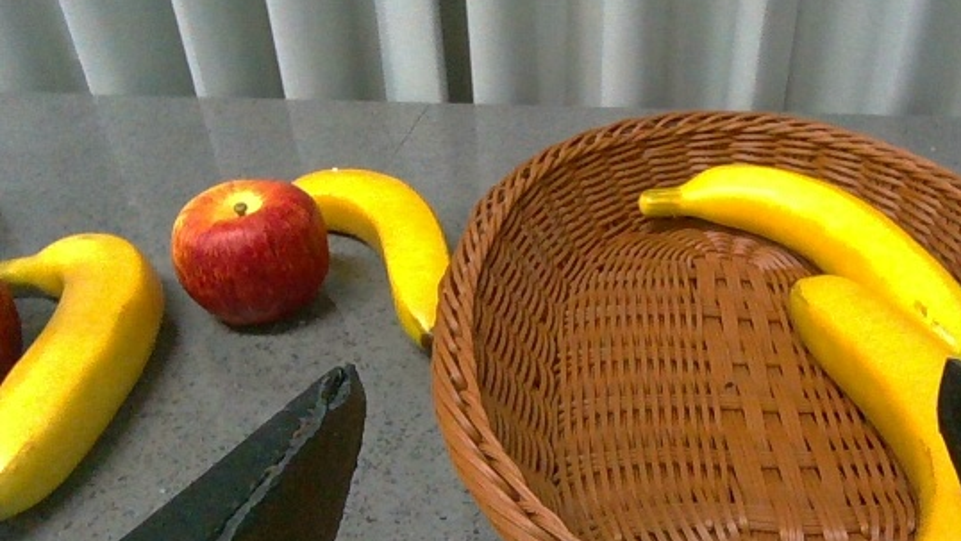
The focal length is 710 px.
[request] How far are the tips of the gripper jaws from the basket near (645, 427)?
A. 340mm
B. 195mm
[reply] B
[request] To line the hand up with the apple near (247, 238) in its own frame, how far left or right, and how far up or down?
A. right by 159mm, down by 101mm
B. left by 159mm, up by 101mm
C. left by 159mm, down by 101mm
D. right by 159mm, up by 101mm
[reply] C
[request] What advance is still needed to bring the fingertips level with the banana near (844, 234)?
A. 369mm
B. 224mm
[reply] B
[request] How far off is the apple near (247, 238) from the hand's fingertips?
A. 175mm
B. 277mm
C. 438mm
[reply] B
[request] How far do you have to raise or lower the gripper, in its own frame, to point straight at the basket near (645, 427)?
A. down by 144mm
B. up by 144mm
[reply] A
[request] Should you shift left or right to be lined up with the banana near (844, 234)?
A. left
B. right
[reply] B
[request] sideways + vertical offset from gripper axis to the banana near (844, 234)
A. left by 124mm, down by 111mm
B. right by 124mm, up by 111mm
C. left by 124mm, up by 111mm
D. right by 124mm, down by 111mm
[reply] D
